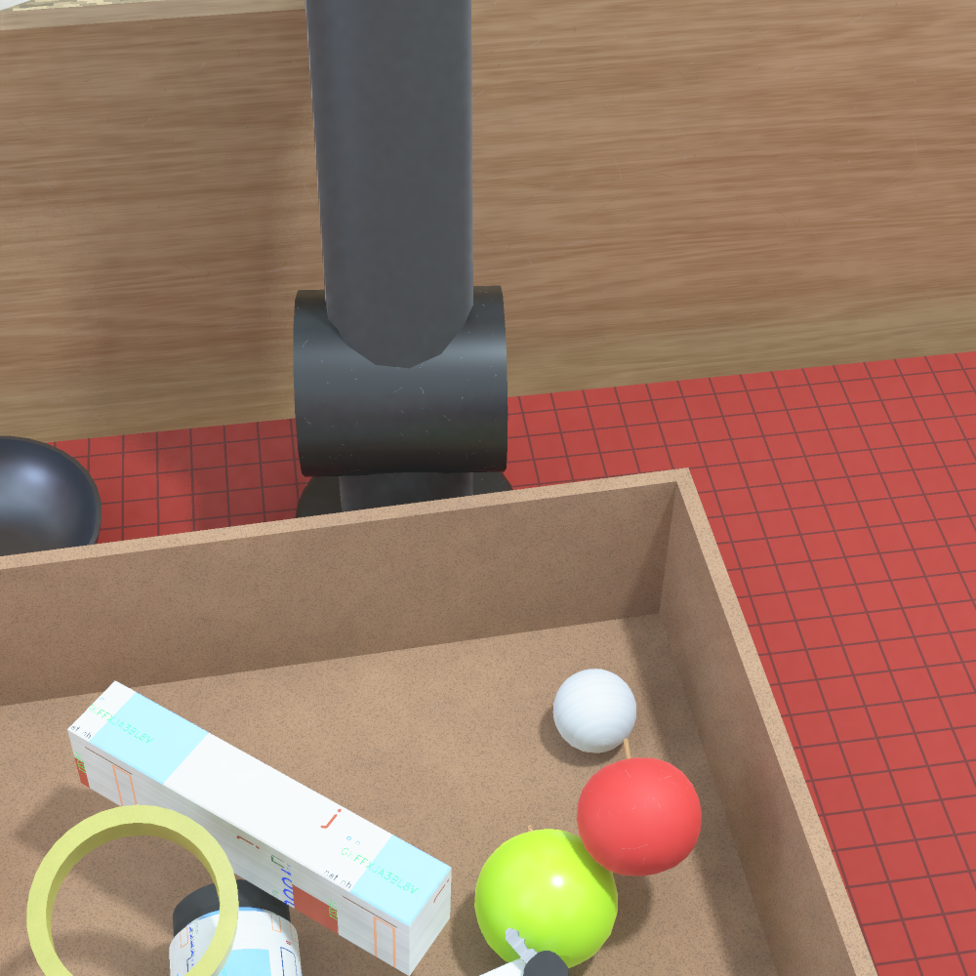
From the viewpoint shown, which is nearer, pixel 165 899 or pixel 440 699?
pixel 165 899

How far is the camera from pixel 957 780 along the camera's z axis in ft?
3.01

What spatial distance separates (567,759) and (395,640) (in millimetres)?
126

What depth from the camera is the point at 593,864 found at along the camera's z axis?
80.4 centimetres

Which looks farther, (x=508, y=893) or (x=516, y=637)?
(x=516, y=637)

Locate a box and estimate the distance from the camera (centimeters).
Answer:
(267,826), 76.8 centimeters

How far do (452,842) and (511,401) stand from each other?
0.35 meters

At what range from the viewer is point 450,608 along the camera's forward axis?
954 mm

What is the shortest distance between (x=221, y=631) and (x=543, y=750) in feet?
0.64

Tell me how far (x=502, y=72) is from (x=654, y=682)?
37.7 centimetres

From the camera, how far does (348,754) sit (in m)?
0.92

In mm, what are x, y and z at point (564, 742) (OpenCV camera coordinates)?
(44, 145, 929)

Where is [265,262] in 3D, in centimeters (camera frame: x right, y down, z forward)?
(-14.5, -14.7, 106.0)

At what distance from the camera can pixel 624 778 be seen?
785 mm

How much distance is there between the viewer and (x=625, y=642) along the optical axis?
0.98 metres

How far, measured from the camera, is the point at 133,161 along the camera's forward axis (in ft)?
3.25

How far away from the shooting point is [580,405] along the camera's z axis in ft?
3.69

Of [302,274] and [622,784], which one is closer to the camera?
[622,784]
